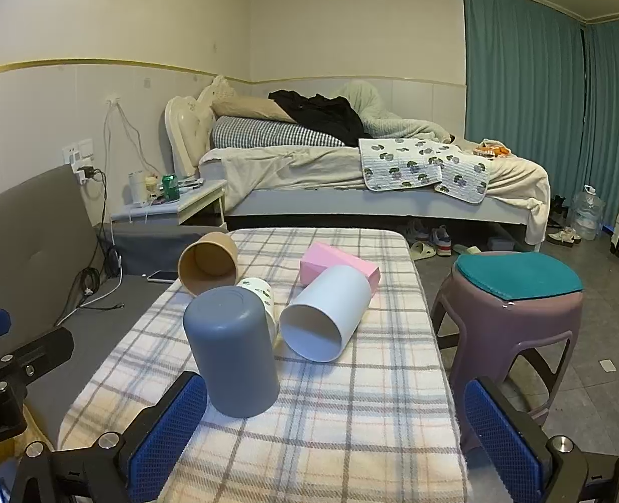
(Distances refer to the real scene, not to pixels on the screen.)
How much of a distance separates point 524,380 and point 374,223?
1181 millimetres

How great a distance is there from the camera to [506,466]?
58 millimetres

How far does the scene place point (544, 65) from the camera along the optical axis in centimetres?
213.2

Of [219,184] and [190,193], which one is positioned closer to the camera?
[190,193]

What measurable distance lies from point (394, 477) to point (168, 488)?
0.180 metres

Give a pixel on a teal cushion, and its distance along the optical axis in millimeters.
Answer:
[521, 275], 530 millimeters

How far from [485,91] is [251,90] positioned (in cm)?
230.5

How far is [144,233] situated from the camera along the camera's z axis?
942mm

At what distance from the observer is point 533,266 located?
0.560 meters

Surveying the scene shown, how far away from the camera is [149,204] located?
47.39 inches

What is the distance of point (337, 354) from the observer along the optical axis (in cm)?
29.9

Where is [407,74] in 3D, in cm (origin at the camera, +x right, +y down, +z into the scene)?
(87.9, -171.5, 248.9)

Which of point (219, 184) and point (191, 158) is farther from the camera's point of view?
point (191, 158)

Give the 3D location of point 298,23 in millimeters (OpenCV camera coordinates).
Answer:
(-157, -2225, 2414)

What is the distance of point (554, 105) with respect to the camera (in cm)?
227.7

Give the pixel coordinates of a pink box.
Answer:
[336,258]

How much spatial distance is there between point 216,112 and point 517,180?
184.3 cm

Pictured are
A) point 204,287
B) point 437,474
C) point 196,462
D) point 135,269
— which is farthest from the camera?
point 135,269

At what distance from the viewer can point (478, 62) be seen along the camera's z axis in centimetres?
232.4

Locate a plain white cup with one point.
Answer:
(325, 313)

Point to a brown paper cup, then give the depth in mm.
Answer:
(209, 263), 491 mm
